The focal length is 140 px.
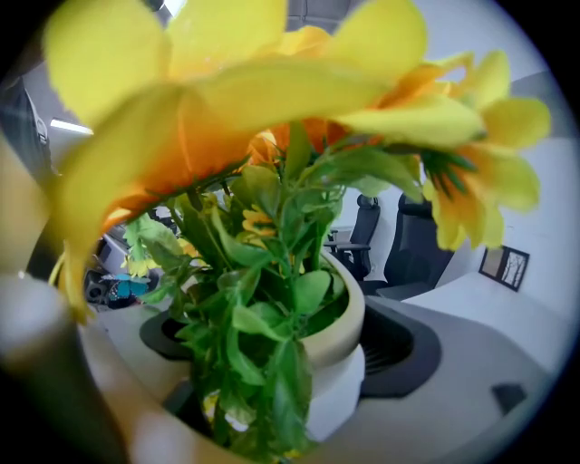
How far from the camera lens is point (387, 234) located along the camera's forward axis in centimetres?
107.4

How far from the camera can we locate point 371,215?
3.671ft

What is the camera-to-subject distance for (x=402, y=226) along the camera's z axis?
74.9cm

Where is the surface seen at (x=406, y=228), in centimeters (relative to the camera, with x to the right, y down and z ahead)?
(76.4, -1.9, 71.0)

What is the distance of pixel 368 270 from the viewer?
105.2 centimetres

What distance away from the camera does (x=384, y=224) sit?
3.626ft

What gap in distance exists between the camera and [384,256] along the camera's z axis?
1123 millimetres

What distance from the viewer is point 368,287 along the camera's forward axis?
32.56 inches

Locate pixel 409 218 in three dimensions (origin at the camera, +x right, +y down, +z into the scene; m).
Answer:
(0.760, -0.080, 0.681)

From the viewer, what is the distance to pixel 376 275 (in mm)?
1256

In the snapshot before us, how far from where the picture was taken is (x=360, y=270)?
3.178 feet
